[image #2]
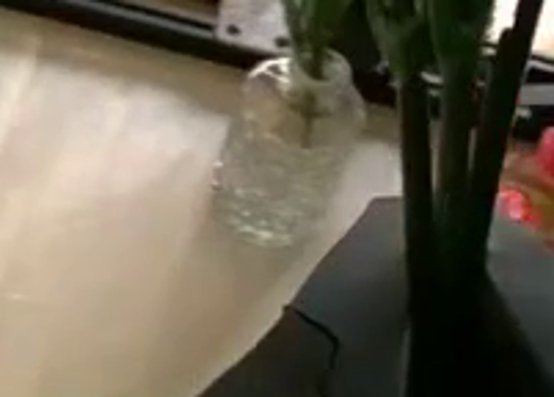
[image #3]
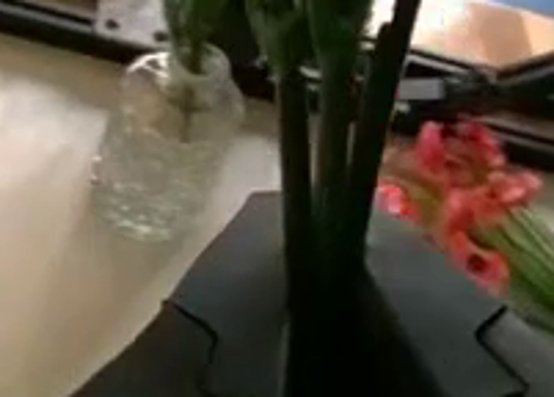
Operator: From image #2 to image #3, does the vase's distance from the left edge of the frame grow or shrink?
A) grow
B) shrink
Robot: B
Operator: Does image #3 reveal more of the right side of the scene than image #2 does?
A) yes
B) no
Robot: A
